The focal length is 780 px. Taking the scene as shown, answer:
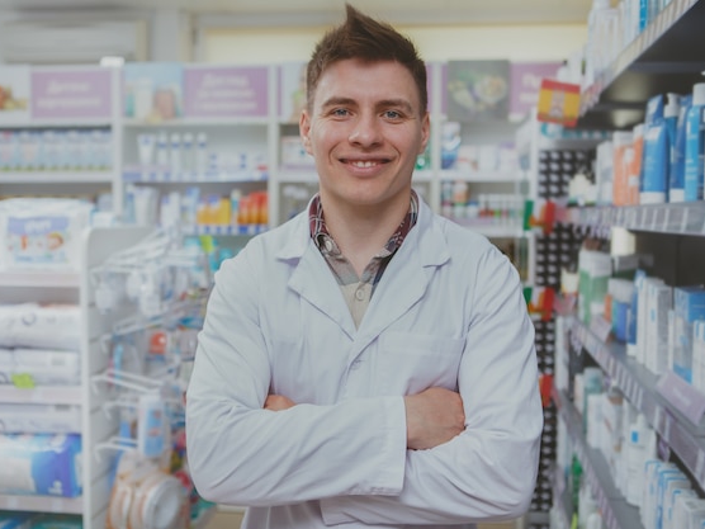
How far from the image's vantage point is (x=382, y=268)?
156cm

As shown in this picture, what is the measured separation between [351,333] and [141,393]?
7.14 ft

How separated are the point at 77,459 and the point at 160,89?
3.72 m

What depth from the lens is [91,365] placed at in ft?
10.6

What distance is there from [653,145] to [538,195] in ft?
5.65

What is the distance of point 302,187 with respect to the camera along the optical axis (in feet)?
20.2

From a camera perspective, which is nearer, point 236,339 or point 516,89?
point 236,339

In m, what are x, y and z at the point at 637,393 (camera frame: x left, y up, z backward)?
(-0.72, -0.33, -1.97)

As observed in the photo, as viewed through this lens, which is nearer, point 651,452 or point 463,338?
point 463,338

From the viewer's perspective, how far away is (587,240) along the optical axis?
3.32m

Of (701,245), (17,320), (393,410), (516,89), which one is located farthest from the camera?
(516,89)

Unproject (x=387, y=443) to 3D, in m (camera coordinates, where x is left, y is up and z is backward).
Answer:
(-0.06, -0.31, -1.35)

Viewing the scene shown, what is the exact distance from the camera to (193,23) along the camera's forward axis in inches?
314

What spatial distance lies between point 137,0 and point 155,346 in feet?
16.6

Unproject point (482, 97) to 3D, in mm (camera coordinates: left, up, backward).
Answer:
(-985, 1269, -5894)

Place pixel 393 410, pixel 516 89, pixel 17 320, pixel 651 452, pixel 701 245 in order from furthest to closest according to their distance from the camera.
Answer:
pixel 516 89 → pixel 17 320 → pixel 701 245 → pixel 651 452 → pixel 393 410

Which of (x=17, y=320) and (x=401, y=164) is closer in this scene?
(x=401, y=164)

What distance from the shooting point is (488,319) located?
1477 millimetres

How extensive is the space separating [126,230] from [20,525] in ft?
4.56

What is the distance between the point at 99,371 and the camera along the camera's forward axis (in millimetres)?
3325

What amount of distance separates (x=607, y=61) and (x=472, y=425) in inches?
62.6

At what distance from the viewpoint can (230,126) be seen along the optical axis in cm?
644

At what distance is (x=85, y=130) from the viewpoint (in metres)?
6.47
